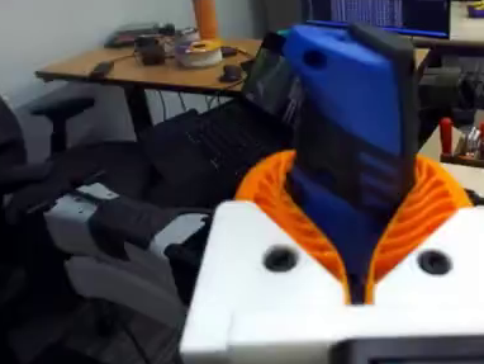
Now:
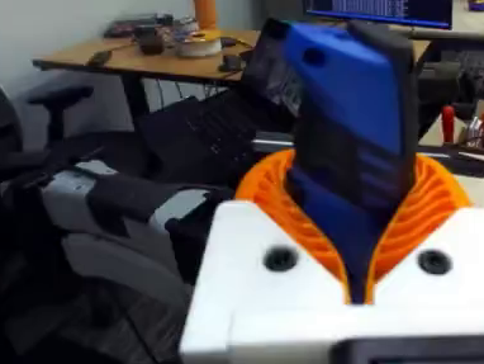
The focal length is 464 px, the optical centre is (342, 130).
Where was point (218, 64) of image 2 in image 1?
[219, 74]
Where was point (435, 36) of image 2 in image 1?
[433, 44]
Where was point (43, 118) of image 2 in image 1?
[46, 129]
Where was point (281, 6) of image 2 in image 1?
[282, 17]
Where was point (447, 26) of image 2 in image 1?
[445, 35]
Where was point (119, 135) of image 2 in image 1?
[121, 146]
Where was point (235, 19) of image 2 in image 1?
[235, 30]
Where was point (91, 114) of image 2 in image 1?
[94, 125]
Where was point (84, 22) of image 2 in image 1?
[86, 32]
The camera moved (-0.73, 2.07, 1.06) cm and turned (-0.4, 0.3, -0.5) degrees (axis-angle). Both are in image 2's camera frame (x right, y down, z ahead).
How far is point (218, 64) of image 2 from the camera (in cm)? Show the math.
Match in image 1: (219, 74)
Lens distortion: small
Without the rotation = (219, 74) rotated by (0.4, -0.3, 0.5) degrees = (217, 70)
Parallax in y = 70 - 64 = 6 px, too small to triangulate
Depth by eye: about 178.2 cm
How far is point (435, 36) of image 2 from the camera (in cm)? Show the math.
Match in image 1: (433, 44)
Lens distortion: small
Without the rotation = (433, 44) rotated by (0.4, -0.3, 0.5) degrees = (431, 42)
Parallax in y = 42 - 36 = 6 px, too small to triangulate
Depth by eye: about 201.8 cm
